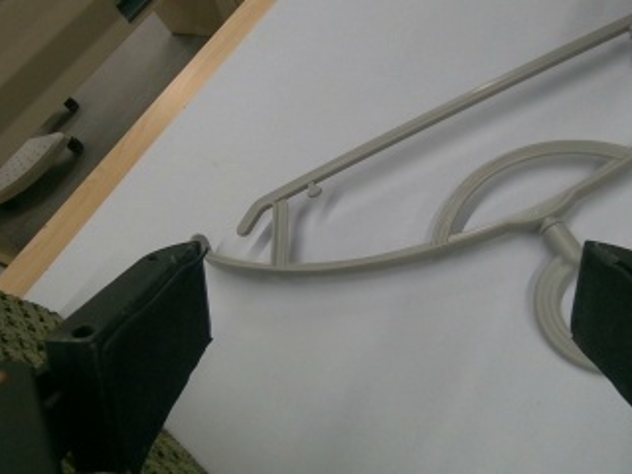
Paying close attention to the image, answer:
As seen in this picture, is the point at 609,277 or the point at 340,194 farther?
the point at 340,194

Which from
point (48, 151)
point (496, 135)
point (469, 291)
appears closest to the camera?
point (469, 291)

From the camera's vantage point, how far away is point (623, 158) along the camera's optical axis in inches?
8.99

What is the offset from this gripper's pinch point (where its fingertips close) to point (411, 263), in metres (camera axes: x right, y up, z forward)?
(0.040, -0.009, 0.141)

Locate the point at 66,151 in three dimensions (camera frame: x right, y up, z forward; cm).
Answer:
(-100.5, 34.7, 179.8)

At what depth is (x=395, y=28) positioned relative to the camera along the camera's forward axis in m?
0.378

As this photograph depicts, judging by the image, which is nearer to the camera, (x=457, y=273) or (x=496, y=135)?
(x=457, y=273)

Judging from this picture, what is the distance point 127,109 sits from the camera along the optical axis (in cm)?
177.6

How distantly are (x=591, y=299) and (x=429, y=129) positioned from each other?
0.773 ft

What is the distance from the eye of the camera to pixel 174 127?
0.437 m

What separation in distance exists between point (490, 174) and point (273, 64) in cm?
25.9

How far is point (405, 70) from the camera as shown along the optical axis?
344 millimetres

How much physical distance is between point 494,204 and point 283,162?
0.552 ft

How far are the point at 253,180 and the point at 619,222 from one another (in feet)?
0.826

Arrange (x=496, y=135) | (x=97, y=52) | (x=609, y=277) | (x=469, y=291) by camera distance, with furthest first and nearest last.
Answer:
(x=97, y=52)
(x=496, y=135)
(x=469, y=291)
(x=609, y=277)

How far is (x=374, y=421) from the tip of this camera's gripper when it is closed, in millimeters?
136

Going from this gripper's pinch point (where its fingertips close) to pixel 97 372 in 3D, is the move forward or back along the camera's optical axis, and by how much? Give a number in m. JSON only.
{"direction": "back", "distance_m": 0.050}

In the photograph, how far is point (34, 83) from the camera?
1.250 m

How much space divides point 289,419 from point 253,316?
7.1 centimetres

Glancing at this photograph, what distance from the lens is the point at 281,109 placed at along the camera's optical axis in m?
0.382

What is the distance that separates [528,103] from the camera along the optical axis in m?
0.278

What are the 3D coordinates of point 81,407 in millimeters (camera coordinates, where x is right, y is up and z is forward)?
(-34, -25, 64)

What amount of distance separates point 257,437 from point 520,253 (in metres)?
0.177

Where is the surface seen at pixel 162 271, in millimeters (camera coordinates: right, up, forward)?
(-28, -6, 82)

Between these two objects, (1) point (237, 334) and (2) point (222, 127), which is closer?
(1) point (237, 334)

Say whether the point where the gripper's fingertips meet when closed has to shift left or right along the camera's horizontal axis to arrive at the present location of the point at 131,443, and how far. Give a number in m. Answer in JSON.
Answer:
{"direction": "left", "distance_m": 0.047}

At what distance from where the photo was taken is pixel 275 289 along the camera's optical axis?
0.285m
